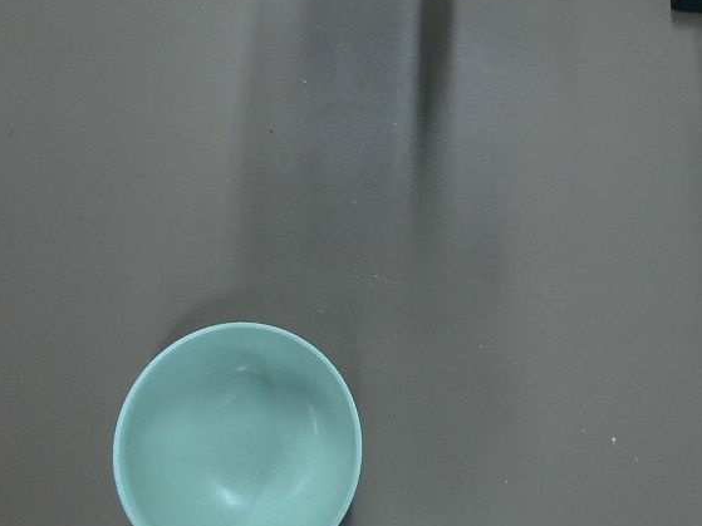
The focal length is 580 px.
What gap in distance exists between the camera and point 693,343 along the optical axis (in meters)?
0.378

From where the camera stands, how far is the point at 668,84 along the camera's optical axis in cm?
41.2

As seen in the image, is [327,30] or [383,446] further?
[327,30]

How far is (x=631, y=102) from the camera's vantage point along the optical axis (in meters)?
0.410

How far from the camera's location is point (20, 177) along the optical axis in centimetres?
40.7

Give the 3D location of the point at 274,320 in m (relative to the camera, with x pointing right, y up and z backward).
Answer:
(-0.051, -0.038, -0.386)

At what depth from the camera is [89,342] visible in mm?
385

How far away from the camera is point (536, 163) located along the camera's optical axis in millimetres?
403

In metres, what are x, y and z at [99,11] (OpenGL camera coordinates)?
(-0.186, 0.186, -0.430)

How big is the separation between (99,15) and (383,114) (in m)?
0.223

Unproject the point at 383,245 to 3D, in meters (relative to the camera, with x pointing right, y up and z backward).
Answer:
(0.022, 0.012, -0.394)

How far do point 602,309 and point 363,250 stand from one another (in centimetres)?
16.3

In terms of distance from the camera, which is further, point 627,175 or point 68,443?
point 627,175

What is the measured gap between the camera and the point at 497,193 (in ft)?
1.311

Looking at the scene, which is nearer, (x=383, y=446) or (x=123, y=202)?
(x=383, y=446)

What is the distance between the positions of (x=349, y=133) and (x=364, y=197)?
0.158 ft

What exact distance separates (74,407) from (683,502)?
39.1 cm

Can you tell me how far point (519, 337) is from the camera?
0.381 m

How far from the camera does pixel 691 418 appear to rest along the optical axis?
36.9cm

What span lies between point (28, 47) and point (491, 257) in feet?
1.203

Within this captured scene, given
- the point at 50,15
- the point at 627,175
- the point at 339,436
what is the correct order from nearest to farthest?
the point at 339,436, the point at 627,175, the point at 50,15

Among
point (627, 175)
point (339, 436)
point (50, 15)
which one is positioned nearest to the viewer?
point (339, 436)

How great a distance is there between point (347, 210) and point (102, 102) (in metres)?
0.193
